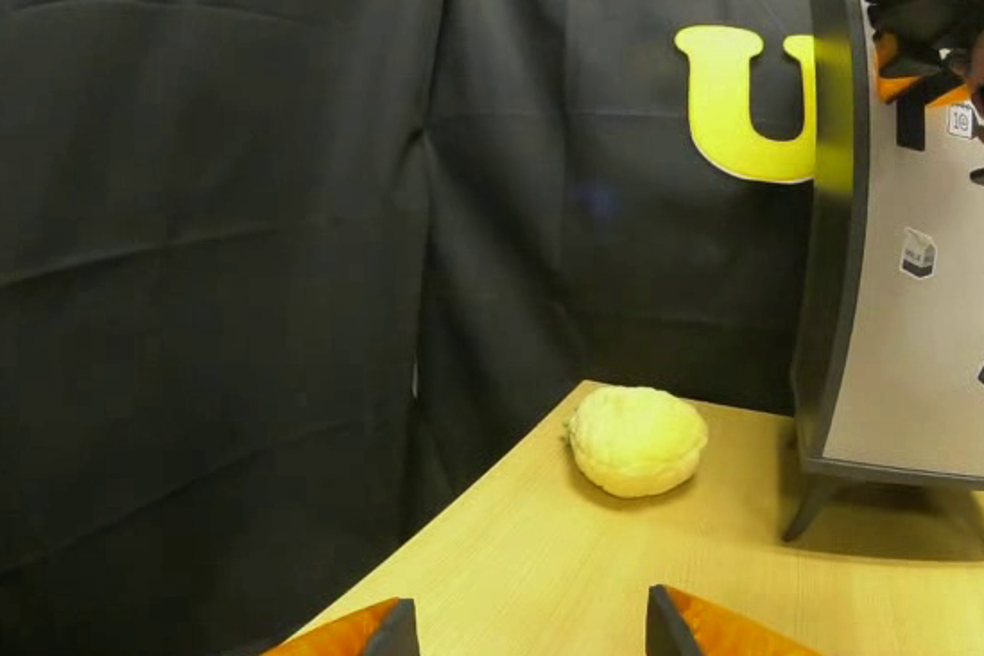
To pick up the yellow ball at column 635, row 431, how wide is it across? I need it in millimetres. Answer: 183 millimetres
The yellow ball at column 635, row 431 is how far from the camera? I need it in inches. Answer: 27.7 inches
